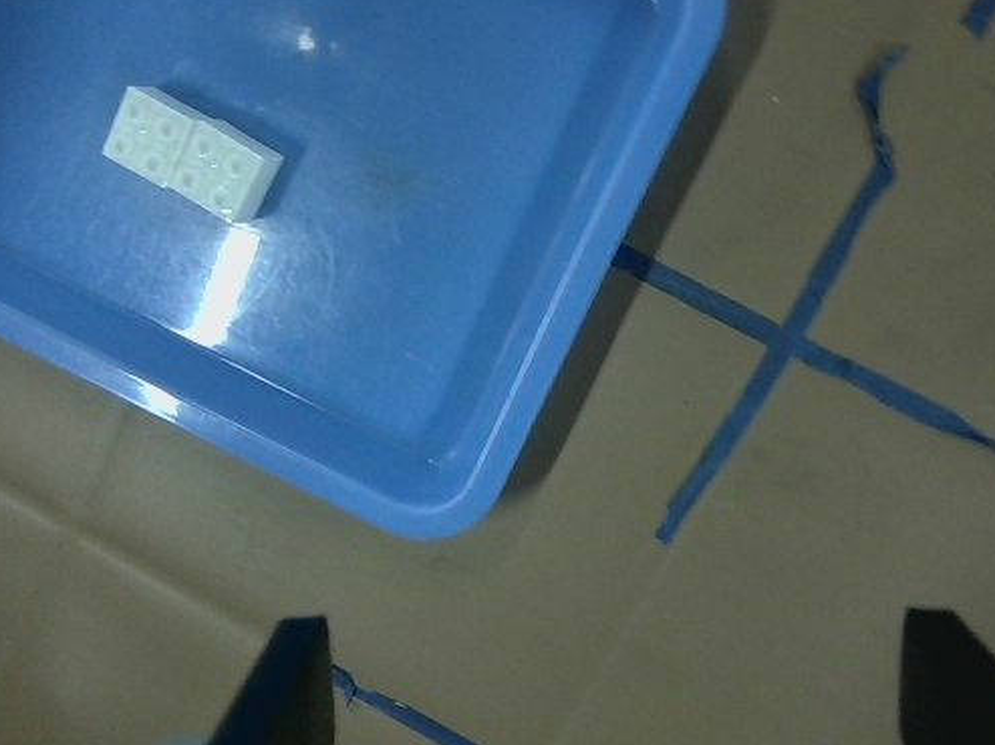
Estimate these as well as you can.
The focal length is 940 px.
The alignment correction needed for the shallow blue plastic tray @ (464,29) in the gripper frame is 44 mm left and 140 mm up.
In the pointing direction, the distance still to close between the jaws and the shallow blue plastic tray is 234 mm.
